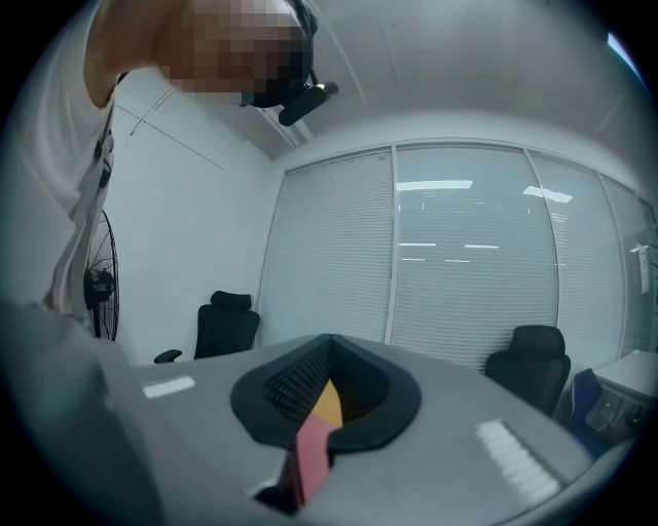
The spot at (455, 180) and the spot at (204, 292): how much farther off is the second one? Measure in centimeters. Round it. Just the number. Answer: 31
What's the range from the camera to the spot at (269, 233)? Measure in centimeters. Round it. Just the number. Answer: 140
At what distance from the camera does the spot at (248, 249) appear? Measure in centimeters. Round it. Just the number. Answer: 148
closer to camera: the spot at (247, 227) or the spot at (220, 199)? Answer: spot at (220, 199)
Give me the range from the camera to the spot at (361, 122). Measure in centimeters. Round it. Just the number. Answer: 121
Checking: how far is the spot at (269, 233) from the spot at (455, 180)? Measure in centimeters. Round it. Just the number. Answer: 156
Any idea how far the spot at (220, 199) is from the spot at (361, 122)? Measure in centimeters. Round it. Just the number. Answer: 153
